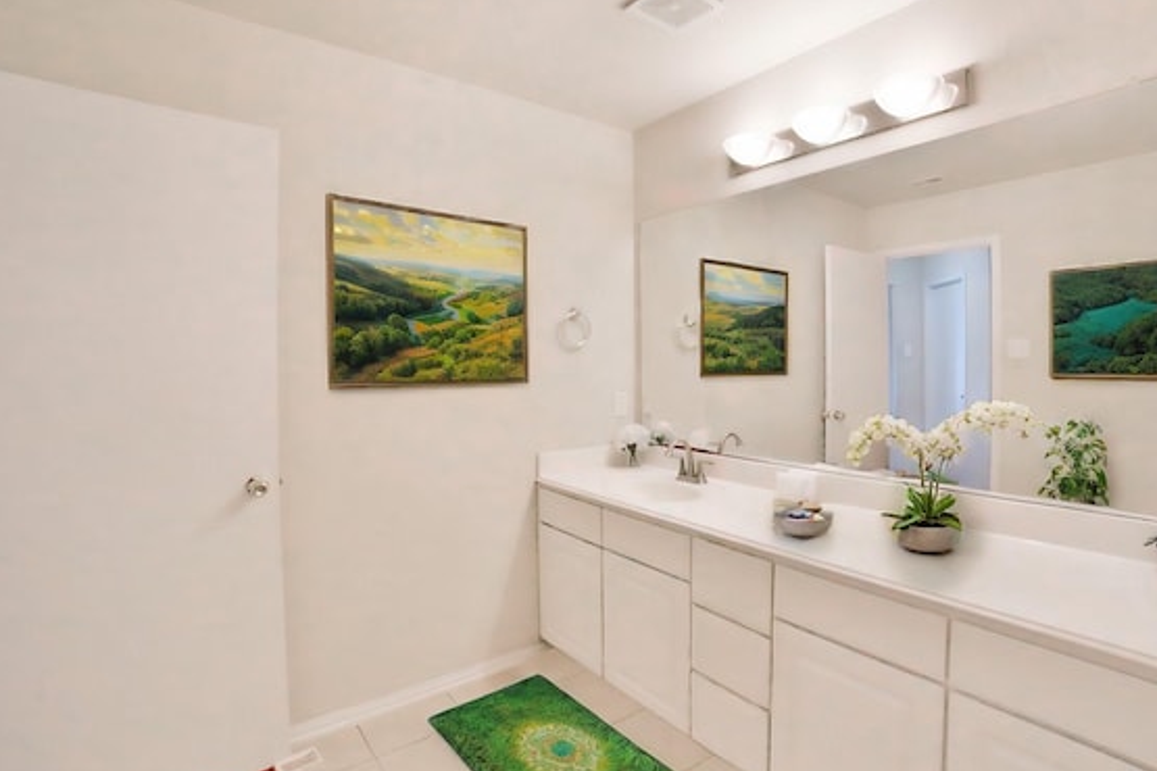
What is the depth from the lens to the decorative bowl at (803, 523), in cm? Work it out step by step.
Edge pixels: (773, 522), (831, 522)
Real span across the view ~ 17.1 cm
Span in the image = 831 - 773 = 58 px
Focal length ~ 590 px
Depth = focal length * real span / span in the image = 590 * 17.1 / 58 = 173.9 cm
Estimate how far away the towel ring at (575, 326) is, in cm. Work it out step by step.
Edge pixels: (573, 307), (573, 352)
Real span across the view ~ 20.7 cm
Span in the image = 352 - 307 = 45 px
Depth = focal length * real span / span in the image = 590 * 20.7 / 45 = 271.4 cm
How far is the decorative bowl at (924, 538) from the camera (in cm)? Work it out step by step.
Edge pixels: (896, 538), (958, 539)
Real span across the view ~ 16.8 cm
Span in the image = sqrt((958 - 896)**2 + (539 - 538)**2) = 62 px
Depth = focal length * real span / span in the image = 590 * 16.8 / 62 = 159.9 cm
